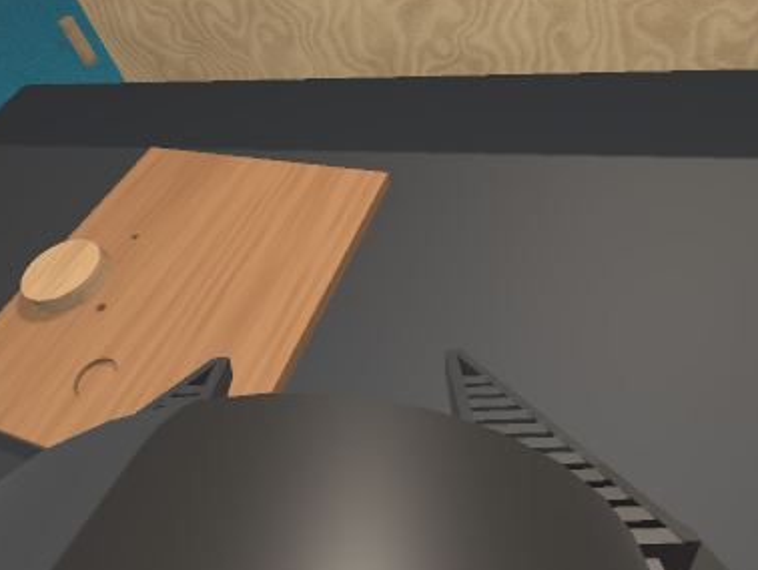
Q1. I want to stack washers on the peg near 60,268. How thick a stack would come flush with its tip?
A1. About 0.4 inches

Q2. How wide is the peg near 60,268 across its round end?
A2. About 1.7 inches

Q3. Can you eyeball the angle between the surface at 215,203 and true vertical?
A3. About 90°

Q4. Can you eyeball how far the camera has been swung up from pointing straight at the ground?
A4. About 41°

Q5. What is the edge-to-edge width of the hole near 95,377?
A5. About 0.8 inches

